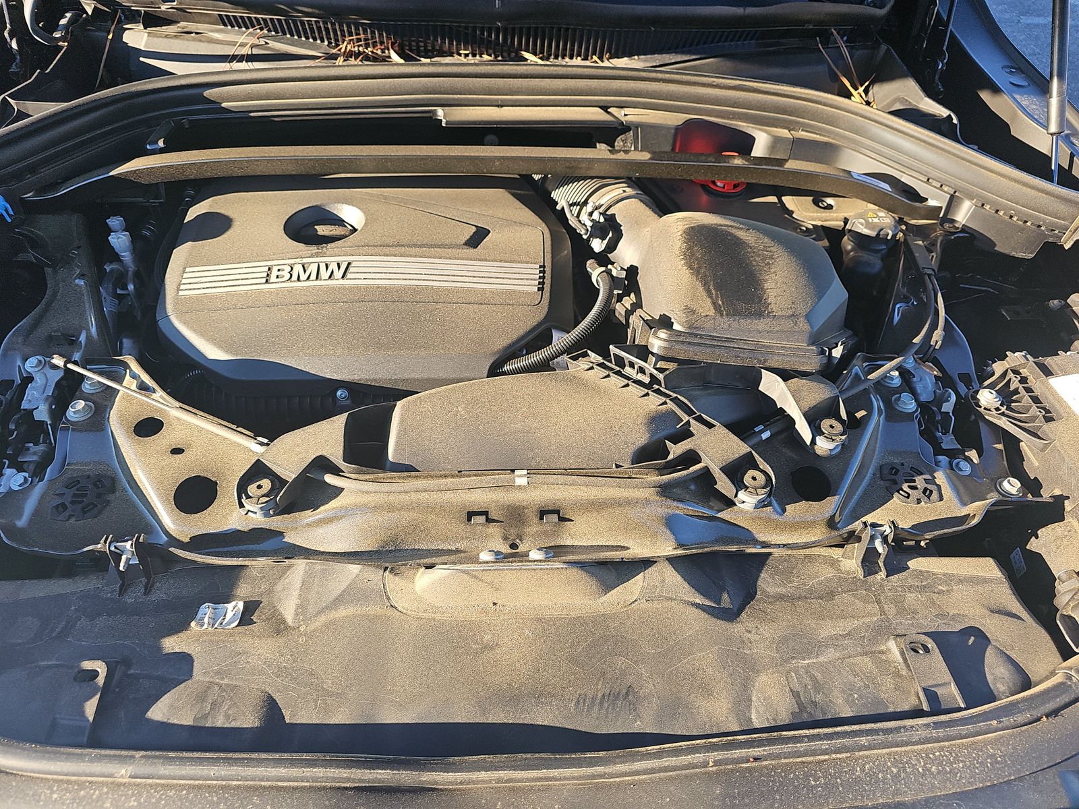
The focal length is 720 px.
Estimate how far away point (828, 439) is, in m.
0.683
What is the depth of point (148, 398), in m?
0.761
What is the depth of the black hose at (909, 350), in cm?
77.8
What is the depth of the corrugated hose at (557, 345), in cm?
85.2
